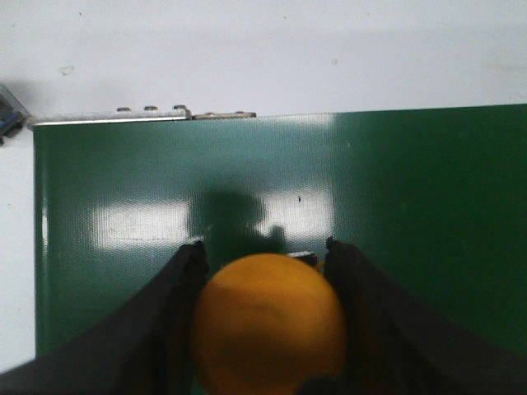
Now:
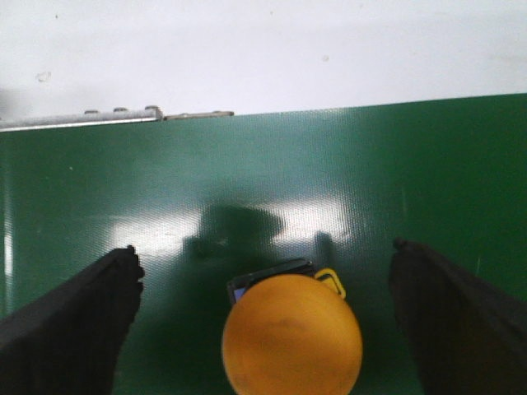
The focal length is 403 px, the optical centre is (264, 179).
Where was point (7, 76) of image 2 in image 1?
[33, 69]
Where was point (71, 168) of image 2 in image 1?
[103, 160]
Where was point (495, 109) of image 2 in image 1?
[489, 117]
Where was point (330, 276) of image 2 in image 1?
hidden
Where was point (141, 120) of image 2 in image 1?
[172, 119]
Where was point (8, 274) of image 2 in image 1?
[44, 254]
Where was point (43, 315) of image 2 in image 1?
on the gripper
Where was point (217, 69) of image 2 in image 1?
[232, 69]
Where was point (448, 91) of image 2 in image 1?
[446, 97]
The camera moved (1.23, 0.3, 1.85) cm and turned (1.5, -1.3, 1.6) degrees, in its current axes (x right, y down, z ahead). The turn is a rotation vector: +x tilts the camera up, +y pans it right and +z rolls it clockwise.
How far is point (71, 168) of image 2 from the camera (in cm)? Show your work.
Match in image 1: (103, 160)
Lens distortion: small
With the camera's turn undone = (103, 160) rotated by (-1.5, 1.3, -1.6) degrees = (113, 175)
Shift in x = 113 − 71 = 42 px
Pixels from centre = 113 − 264 = -151 px
Depth = (focal length × move right − pixels from centre × move ahead) ÷ shift = (403 × 1.23 − (-151) × 1.85) ÷ 42 = (495.69 − (-279.35)) ÷ 42 = 775.04 ÷ 42 = 18.5 cm
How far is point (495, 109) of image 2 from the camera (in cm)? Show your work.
Match in image 1: (489, 117)
Lens distortion: small
With the camera's turn undone = (489, 117) rotated by (-1.5, 1.3, -1.6) degrees = (499, 121)
Shift in y = 121 − 109 = 12 px
Pixels from centre = 121 − 179 = -58 px
Depth = (focal length × move down − pixels from centre × move ahead) ÷ shift = (403 × 0.3 − (-58) × 1.85) ÷ 12 = (120.9 − (-107.3)) ÷ 12 = 228.2 ÷ 12 = 19.0 cm
